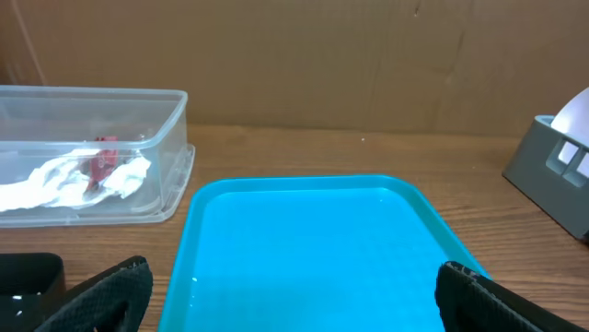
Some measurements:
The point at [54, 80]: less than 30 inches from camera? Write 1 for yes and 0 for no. 1
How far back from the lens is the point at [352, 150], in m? Depth: 0.547 meters.
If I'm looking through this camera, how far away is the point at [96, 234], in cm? Approximately 33.1 centimeters.
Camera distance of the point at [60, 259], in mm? About 244 millimeters.
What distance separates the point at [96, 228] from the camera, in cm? Somewhere near 34.0 centimeters.
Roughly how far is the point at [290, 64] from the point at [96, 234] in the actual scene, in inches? 16.1 inches or so.
